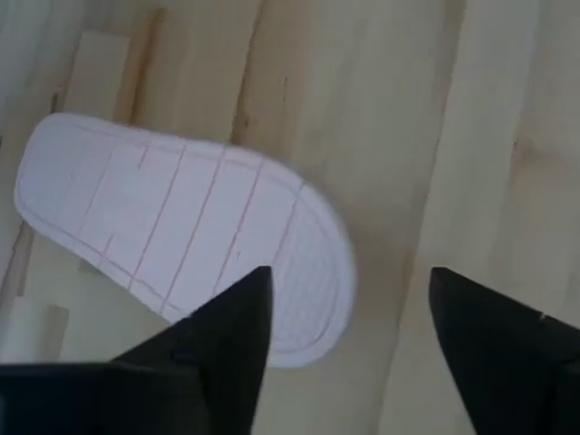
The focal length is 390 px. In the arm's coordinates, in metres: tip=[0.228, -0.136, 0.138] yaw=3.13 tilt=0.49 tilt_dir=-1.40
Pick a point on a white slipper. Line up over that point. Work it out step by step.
White slipper: pixel (181, 212)
Where the gripper would land: (354, 282)
Error right in the image: about -0.090 m
Error up in the image: about 0.037 m
Image right, in the arm's axes = (cos(yaw), sin(yaw)) = (cos(3.13), sin(3.13)) = (-1.000, 0.012)
Image up, in the arm's axes = (-sin(yaw), cos(yaw)) = (-0.012, -1.000)
Move = error right * image right + error up * image up = -0.090 * (-1.000, 0.012) + 0.037 * (-0.012, -1.000) = (0.090, -0.038) m
New position = tip + move = (0.228, -0.136) + (0.090, -0.038) = (0.318, -0.174) m
Length of the move = sqrt(0.090^2 + (-0.038)^2) = 0.098 m
Lined up already (within 0.02 m)? 0.098 >= 0.02, so no
